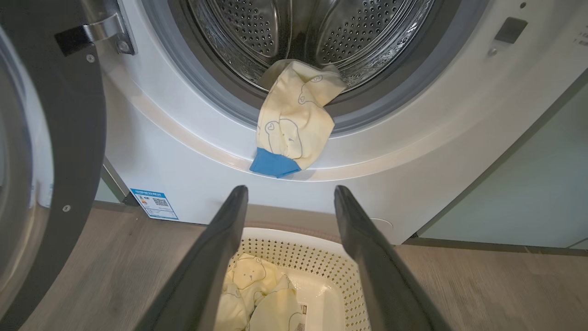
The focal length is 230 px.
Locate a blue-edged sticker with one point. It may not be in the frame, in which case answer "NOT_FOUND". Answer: <154, 205>
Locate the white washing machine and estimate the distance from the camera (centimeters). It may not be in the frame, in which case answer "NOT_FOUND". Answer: <193, 151>, 33 centimetres
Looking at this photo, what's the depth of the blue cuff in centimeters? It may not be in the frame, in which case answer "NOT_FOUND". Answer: roughly 33 centimetres
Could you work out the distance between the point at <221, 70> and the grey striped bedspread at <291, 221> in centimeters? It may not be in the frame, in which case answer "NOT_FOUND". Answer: NOT_FOUND
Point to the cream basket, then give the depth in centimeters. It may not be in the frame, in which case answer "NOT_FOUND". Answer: <340, 280>, 46 centimetres
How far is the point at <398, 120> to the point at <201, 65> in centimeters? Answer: roughly 25 centimetres
